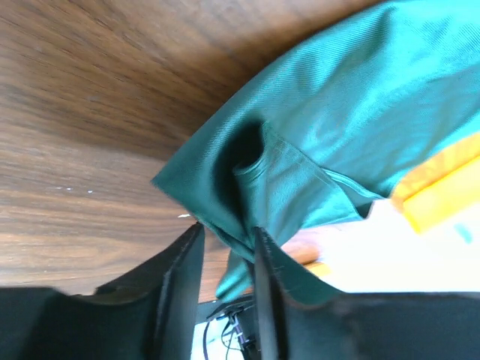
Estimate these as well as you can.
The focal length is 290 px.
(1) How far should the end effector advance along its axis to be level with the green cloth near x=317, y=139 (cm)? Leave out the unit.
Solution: 6.8
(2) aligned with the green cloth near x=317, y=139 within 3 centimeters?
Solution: No
